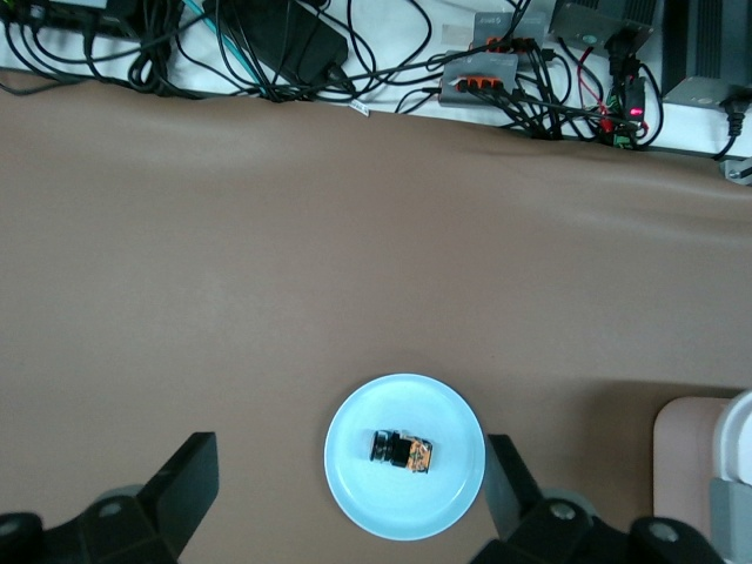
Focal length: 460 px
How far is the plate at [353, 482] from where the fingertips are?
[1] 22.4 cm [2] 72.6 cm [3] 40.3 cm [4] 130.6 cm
3
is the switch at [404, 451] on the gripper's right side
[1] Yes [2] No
1
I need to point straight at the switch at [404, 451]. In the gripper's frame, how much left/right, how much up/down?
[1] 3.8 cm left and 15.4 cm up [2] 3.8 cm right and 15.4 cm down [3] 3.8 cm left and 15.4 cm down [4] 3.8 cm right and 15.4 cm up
2
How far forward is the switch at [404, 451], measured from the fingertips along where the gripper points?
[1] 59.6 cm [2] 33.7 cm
2
